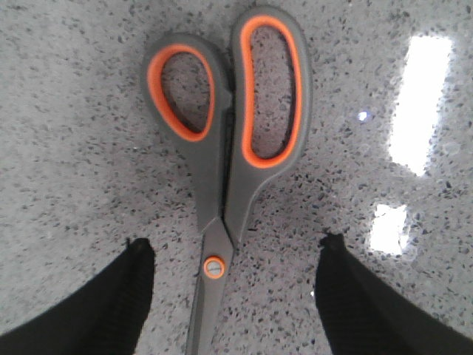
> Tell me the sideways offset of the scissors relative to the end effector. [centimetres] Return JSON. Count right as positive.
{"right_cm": -0.4}
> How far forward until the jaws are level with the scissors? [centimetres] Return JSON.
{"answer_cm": 5.8}
